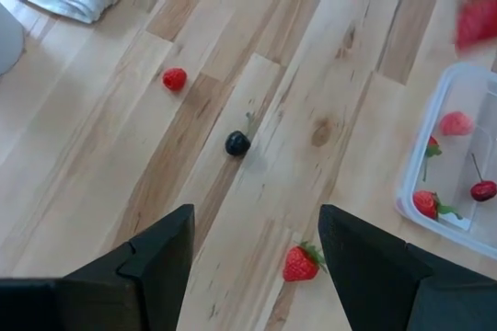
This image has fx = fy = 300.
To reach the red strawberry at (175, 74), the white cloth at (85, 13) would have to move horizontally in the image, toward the right.
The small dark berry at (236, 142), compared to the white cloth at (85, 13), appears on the right side in the image.
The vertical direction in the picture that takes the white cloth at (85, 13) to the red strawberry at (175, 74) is down.
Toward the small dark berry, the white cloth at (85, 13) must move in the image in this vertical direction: down.
